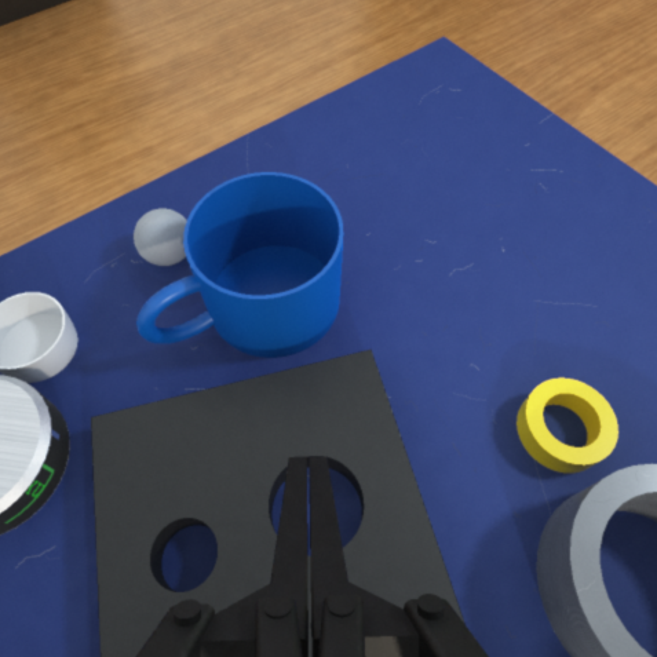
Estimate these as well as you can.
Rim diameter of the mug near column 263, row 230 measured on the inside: 3.4 inches
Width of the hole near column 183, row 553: 1.3 inches
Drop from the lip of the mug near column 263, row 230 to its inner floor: 2.8 inches
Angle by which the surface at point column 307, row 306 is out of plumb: 1°
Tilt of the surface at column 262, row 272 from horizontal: 0°
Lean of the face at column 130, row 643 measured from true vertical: 90°
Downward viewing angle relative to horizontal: 62°
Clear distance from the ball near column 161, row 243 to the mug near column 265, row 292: 0.8 inches
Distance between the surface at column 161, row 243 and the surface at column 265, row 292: 3.0 inches
